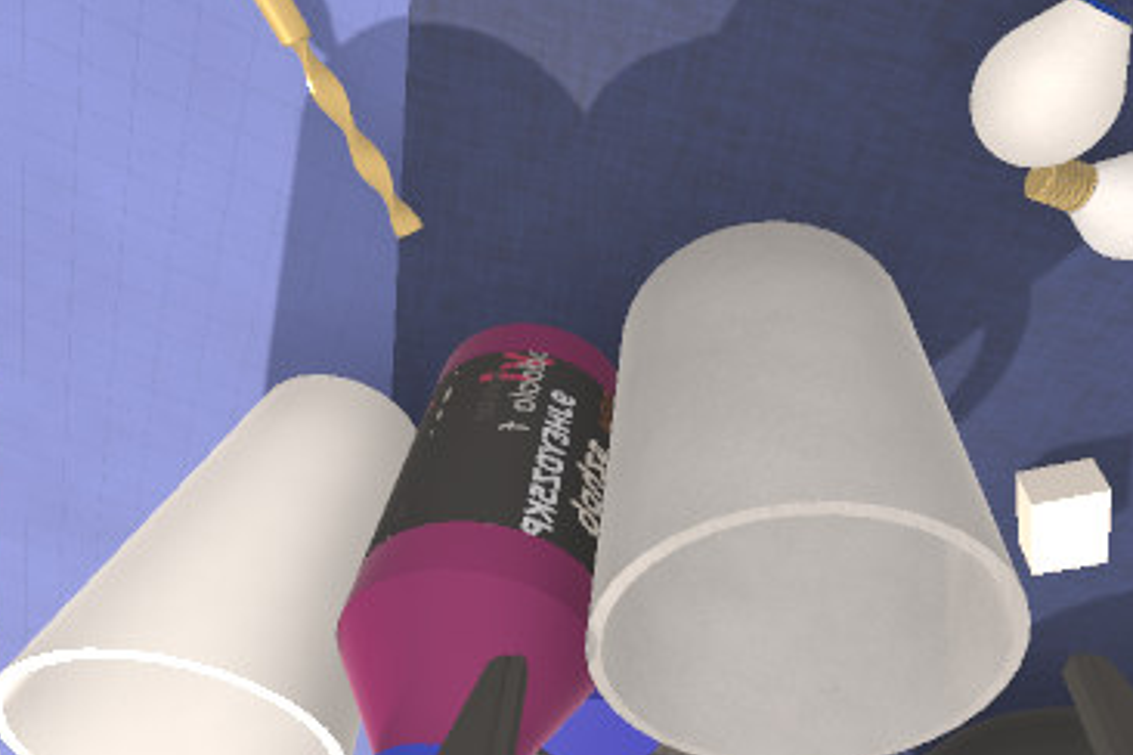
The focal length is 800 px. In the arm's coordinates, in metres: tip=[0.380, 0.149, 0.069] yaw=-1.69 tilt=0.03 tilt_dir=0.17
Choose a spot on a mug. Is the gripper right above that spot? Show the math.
Mug: at (800, 604)
Spot straight below the gripper: (747, 272)
Gap right in the picture ≈ 0.015 m
Gap up in the picture ≈ -0.071 m
Picture right, in the arm's axes = (cos(yaw), sin(yaw)) = (cos(-1.69), sin(-1.69)) = (-0.119, -0.993)
Picture up, in the arm's axes = (-sin(yaw), cos(yaw)) = (0.993, -0.119)
Move = gap right × picture right + gap up × picture up = 0.015 × (-0.119, -0.993) + (-0.071) × (0.993, -0.119) = (-0.072, -0.006) m
Target = tip + move = (0.380, 0.149) + (-0.072, -0.006) = (0.308, 0.143) m
Length of the move = √((-0.072)² + (-0.006)²) = 0.072 m
Lined up (within 0.02 m)? 0.072 ≥ 0.02, so no
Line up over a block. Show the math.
Block: at (1063, 515)
Spot straight below the gripper: (747, 272)
Gap right in the picture ≈ 0.109 m
Gap up in the picture ≈ -0.084 m
Picture right, in the arm's axes = (cos(yaw), sin(yaw)) = (cos(-1.69), sin(-1.69)) = (-0.119, -0.993)
Picture up, in the arm's axes = (-sin(yaw), cos(yaw)) = (0.993, -0.119)
Move = gap right × picture right + gap up × picture up = 0.109 × (-0.119, -0.993) + (-0.084) × (0.993, -0.119) = (-0.096, -0.098) m
Target = tip + move = (0.380, 0.149) + (-0.096, -0.098) = (0.284, 0.051) m
Length of the move = √((-0.096)² + (-0.098)²) = 0.137 m
Lined up to begin with (within 0.02 m)? 0.137 ≥ 0.02, so no
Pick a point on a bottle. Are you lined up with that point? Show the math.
Bottle: at (481, 564)
Spot straight below the gripper: (747, 272)
Gap right in the picture ≈ -0.060 m
Gap up in the picture ≈ -0.020 m
Picture right, in the arm's axes = (cos(yaw), sin(yaw)) = (cos(-1.69), sin(-1.69)) = (-0.119, -0.993)
Picture up, in the arm's axes = (-sin(yaw), cos(yaw)) = (0.993, -0.119)
Move = gap right × picture right + gap up × picture up = -0.060 × (-0.119, -0.993) + (-0.020) × (0.993, -0.119) = (-0.013, 0.062) m
Target = tip + move = (0.380, 0.149) + (-0.013, 0.062) = (0.367, 0.211) m
Length of the move = √((-0.013)² + 0.062²) = 0.063 m
Lined up (within 0.02 m)? 0.063 ≥ 0.02, so no
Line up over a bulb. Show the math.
Bulb: at (1066, 63)
Spot straight below the gripper: (747, 272)
Gap right in the picture ≈ 0.062 m
Gap up in the picture ≈ 0.061 m
Picture right, in the arm's axes = (cos(yaw), sin(yaw)) = (cos(-1.69), sin(-1.69)) = (-0.119, -0.993)
Picture up, in the arm's axes = (-sin(yaw), cos(yaw)) = (0.993, -0.119)
Move = gap right × picture right + gap up × picture up = 0.062 × (-0.119, -0.993) + 0.061 × (0.993, -0.119) = (0.053, -0.069) m
Target = tip + move = (0.380, 0.149) + (0.053, -0.069) = (0.433, 0.080) m
Length of the move = √(0.053² + (-0.069)²) = 0.087 m
Lined up to begin with (within 0.02 m)? 0.087 ≥ 0.02, so no
